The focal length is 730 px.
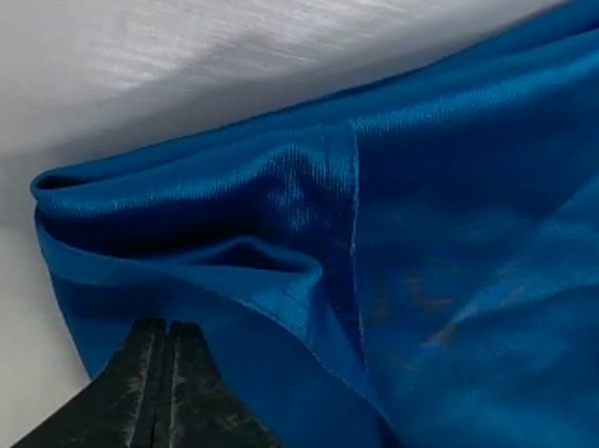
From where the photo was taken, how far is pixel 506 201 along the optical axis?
0.645ft

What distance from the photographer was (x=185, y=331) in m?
0.133

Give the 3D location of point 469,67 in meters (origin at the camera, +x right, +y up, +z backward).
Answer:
(0.038, 0.035, -0.172)

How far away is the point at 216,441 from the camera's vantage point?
0.083m

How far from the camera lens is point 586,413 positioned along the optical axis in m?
0.265

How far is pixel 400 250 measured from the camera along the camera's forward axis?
0.640 feet

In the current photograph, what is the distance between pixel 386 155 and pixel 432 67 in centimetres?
2.2

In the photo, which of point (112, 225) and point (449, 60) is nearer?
point (112, 225)

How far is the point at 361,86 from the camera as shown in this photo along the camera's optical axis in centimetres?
16.9

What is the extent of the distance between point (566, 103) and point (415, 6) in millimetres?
44

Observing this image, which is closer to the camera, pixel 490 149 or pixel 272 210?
pixel 272 210

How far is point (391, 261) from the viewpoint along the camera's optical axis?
0.196 meters

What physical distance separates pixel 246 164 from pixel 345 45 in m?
0.035

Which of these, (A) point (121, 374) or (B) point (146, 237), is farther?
(B) point (146, 237)

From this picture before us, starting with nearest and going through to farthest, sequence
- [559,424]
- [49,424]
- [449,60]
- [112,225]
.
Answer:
[49,424], [112,225], [449,60], [559,424]

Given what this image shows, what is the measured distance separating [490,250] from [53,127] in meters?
0.121

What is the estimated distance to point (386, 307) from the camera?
0.204m

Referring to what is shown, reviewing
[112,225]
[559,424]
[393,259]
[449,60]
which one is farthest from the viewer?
[559,424]

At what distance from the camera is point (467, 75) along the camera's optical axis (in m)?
0.170

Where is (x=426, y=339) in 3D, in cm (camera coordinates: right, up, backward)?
(3.6, -3.4, -21.7)

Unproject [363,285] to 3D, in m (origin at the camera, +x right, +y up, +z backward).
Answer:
(0.016, -0.016, -0.196)

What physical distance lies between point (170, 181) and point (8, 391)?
3.02 inches

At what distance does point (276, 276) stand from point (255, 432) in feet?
0.239
